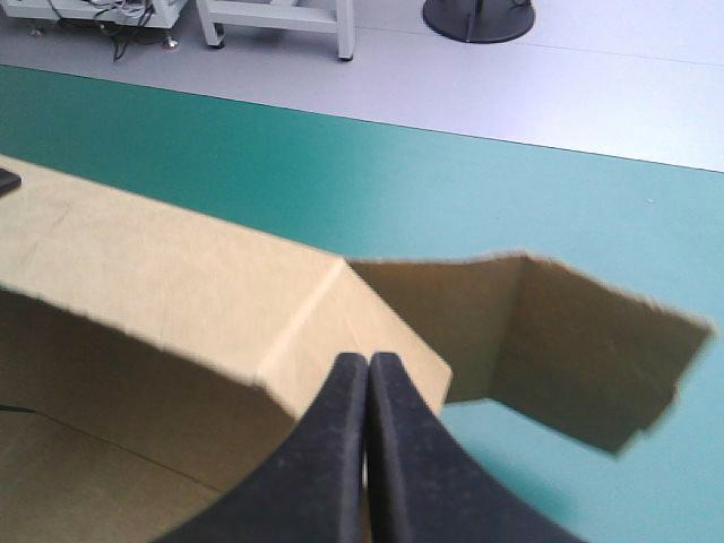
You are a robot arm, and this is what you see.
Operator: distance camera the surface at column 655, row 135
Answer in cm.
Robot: 222.2
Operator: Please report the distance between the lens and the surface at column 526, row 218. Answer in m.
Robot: 0.665
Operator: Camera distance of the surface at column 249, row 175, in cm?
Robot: 72.0
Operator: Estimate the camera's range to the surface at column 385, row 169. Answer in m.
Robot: 0.726
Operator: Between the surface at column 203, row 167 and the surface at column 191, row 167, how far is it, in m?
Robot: 0.015
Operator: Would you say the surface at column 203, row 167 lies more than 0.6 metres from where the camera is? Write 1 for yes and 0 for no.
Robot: 1
